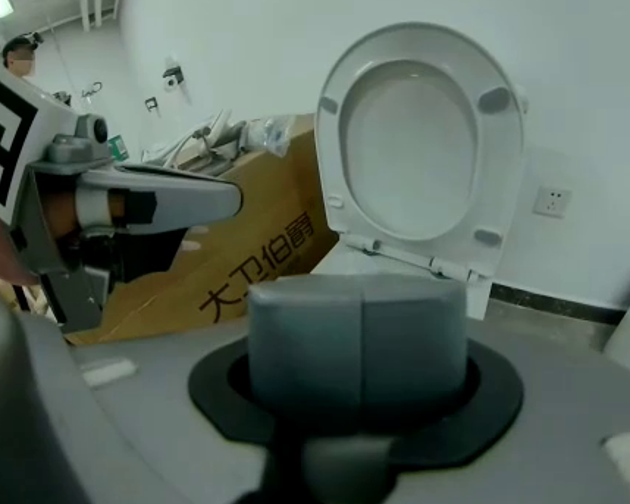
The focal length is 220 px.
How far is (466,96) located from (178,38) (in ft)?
5.470

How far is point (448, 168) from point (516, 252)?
0.471m

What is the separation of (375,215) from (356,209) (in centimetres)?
4.1

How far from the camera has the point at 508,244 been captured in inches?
19.59

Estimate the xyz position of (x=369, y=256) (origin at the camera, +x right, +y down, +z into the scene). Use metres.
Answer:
(0.122, 0.012, 0.500)

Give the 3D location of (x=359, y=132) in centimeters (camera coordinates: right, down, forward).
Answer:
(7.2, -20.5, 34.0)

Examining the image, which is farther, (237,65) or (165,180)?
(237,65)

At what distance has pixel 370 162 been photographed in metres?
0.361

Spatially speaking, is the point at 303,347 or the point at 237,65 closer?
the point at 303,347

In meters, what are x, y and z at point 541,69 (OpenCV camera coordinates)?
(0.418, -0.321, 0.184)

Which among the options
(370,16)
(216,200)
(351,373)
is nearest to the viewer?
(351,373)

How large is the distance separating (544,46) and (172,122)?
241.7 centimetres

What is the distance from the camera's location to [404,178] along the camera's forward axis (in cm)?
33.4

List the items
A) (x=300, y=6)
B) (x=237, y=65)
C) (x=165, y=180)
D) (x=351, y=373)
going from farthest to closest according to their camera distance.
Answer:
(x=237, y=65)
(x=300, y=6)
(x=165, y=180)
(x=351, y=373)

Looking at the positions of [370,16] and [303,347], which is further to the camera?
[370,16]

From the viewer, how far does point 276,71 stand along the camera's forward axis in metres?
0.620

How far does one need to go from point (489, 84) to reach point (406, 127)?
13.8cm

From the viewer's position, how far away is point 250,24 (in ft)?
1.781

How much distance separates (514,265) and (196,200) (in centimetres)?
79.0

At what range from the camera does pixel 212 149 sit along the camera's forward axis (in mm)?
479

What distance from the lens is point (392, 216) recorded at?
0.396 meters

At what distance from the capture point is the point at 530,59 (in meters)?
0.185

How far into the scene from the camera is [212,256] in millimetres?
446
